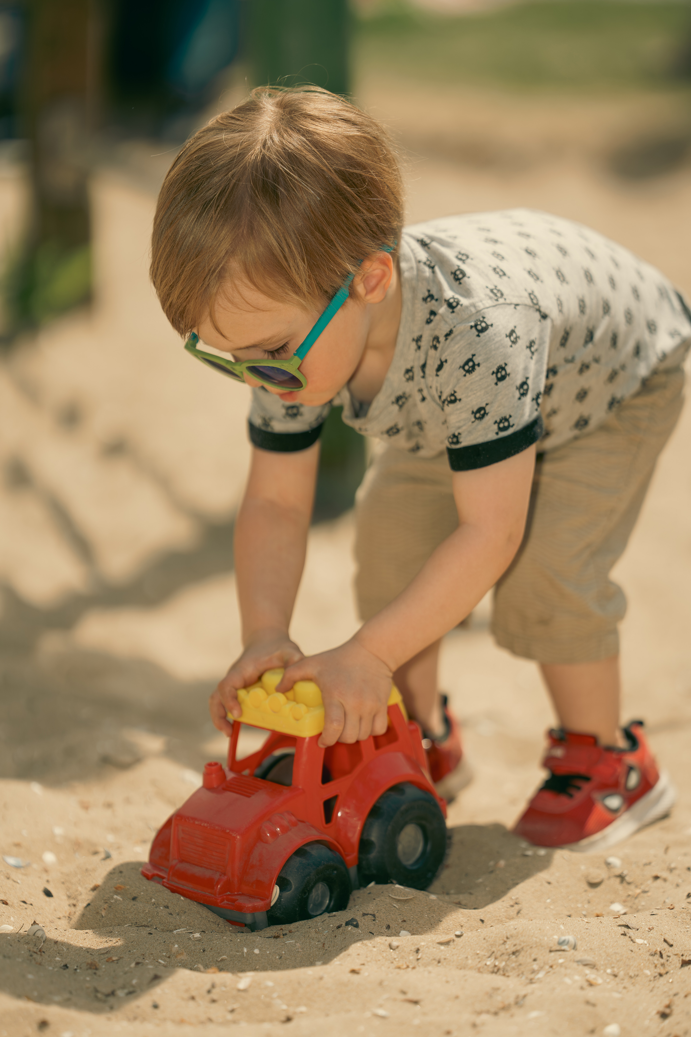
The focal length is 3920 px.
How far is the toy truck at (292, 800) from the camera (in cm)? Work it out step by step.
Edges: (151, 845), (446, 845)
Physical size ~ 19.4 cm
Size in pixels = 446 - 151 = 295 px
Distance from the camera = focal length * physical size / size in pixels = 3920 * 19.4 / 295 = 257.8 cm
